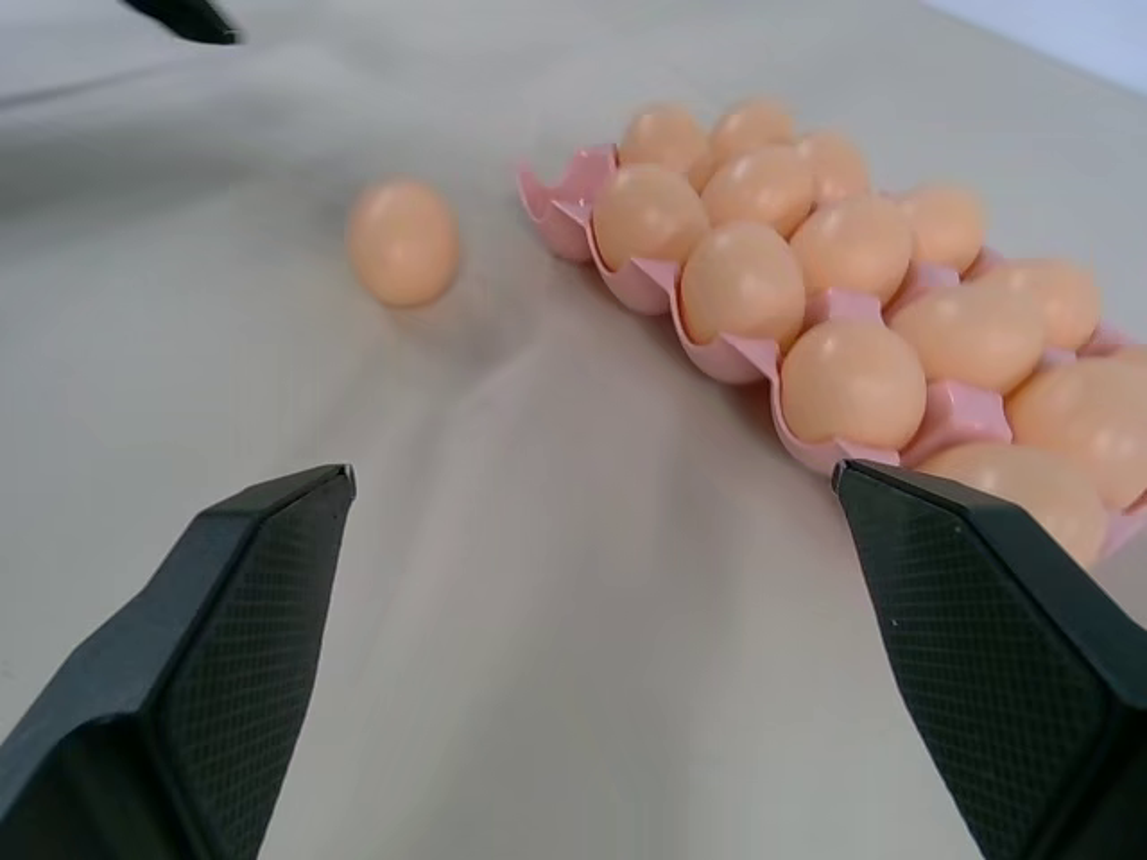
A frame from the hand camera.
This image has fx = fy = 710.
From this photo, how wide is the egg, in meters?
0.036 m wide.
